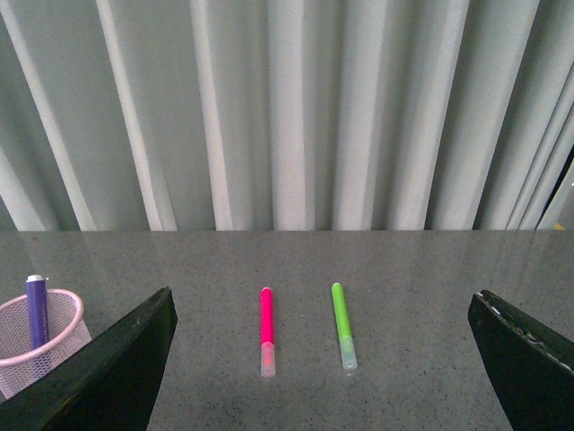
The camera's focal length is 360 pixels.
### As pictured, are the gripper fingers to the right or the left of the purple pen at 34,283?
right

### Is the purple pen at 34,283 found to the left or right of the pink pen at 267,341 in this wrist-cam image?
left

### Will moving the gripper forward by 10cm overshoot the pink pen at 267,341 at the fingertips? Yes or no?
No

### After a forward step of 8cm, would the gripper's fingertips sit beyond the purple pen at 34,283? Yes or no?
No

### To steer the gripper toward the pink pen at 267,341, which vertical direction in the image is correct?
down

